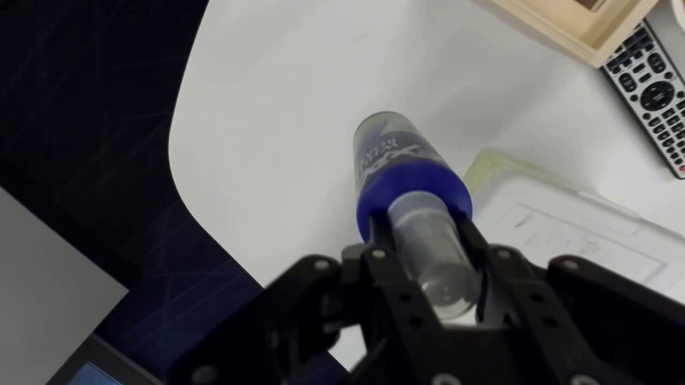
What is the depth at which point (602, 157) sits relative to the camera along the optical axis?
0.443m

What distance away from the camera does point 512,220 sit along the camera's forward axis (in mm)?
354

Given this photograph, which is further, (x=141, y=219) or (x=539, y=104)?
(x=141, y=219)

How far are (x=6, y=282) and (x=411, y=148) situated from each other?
1.495 m

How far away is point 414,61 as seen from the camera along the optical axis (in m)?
0.417

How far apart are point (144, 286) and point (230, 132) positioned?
1.297 meters

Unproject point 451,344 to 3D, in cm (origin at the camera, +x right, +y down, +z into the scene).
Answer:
(2.2, 3.1, 8.0)

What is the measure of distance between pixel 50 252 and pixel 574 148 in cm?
151.2

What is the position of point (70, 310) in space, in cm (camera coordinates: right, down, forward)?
(-90.2, 38.4, 128.8)

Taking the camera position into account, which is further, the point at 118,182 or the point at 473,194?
the point at 118,182

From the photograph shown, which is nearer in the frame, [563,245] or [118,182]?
[563,245]

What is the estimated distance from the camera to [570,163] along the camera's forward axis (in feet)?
1.479

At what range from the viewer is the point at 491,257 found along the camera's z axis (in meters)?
0.125

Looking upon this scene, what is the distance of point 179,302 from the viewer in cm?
152.4

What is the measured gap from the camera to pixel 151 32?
3.515ft

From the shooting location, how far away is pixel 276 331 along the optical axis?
93 millimetres

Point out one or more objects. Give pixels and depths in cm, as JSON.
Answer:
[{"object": "remote", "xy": [655, 96], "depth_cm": 39.0}, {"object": "bottle", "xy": [401, 166], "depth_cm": 17.5}]

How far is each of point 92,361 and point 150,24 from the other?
1251 mm
